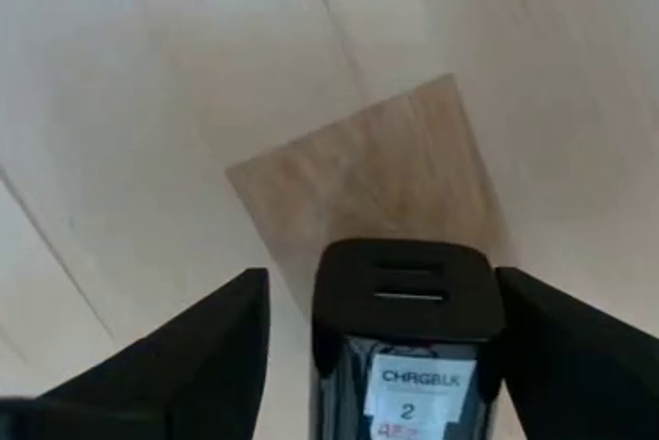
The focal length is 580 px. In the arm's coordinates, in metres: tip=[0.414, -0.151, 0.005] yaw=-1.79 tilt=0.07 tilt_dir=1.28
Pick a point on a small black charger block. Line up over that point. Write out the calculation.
Small black charger block: pixel (406, 376)
Going straight down, the gripper lands at: (386, 294)
Gap right in the image ≈ 0.003 m
Gap up in the image ≈ -0.001 m
Image right, in the arm's axes = (cos(yaw), sin(yaw)) = (cos(-1.79), sin(-1.79)) = (-0.217, -0.976)
Image up, in the arm's axes = (-sin(yaw), cos(yaw)) = (0.976, -0.217)
Move = gap right * image right + gap up * image up = 0.003 * (-0.217, -0.976) + (-0.001) * (0.976, -0.217) = (-0.002, -0.003) m
Goal = tip + move = (0.414, -0.151) + (-0.002, -0.003) = (0.412, -0.154) m
Distance to move = sqrt((-0.002)^2 + (-0.003)^2) = 0.004 m
Lined up before moving (within 0.02 m)? 0.004 < 0.02, so yes
